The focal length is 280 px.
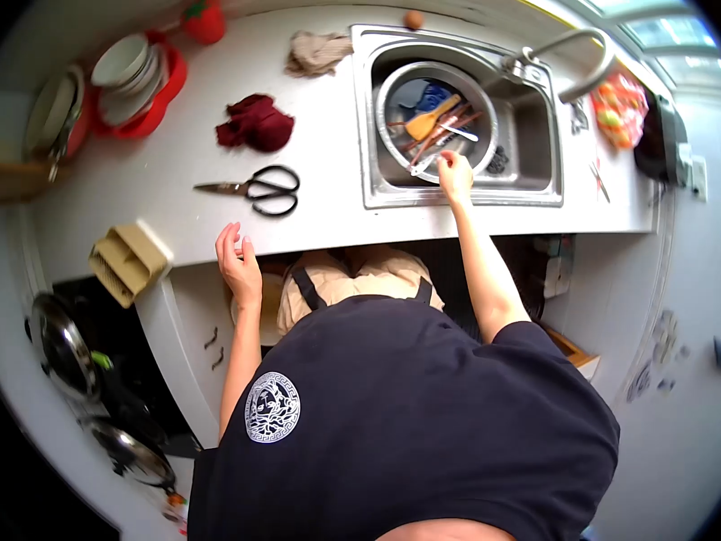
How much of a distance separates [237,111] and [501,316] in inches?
22.72

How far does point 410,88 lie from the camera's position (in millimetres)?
618

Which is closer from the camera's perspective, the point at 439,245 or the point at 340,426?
the point at 340,426

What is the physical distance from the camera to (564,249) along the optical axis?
1267 millimetres

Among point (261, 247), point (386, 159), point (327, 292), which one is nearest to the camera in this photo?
point (327, 292)

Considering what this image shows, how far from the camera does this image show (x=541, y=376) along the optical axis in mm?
172

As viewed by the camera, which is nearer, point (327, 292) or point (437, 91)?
point (327, 292)

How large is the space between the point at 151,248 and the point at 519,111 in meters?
1.022

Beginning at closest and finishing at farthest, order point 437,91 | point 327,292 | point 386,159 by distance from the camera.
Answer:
point 327,292 → point 437,91 → point 386,159

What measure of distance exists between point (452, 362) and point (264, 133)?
0.460 m

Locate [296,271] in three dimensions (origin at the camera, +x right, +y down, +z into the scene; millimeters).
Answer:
(-146, 3, 627)

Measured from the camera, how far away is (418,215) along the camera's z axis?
57.5 centimetres

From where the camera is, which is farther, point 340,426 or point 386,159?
point 386,159

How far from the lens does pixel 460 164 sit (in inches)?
19.01

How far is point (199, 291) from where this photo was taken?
94.1 centimetres

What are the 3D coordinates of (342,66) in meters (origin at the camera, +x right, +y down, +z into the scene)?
(-0.034, -0.417, 0.455)

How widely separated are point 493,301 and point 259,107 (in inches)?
20.32

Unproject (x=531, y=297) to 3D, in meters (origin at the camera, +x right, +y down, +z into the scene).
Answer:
(1.084, 0.166, 1.515)

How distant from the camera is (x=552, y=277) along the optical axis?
1.300 meters

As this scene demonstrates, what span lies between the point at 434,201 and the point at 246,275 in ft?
1.341

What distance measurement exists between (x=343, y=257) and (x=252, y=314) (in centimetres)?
38.2

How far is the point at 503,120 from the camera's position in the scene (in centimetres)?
70.6

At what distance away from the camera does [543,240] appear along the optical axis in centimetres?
128.4
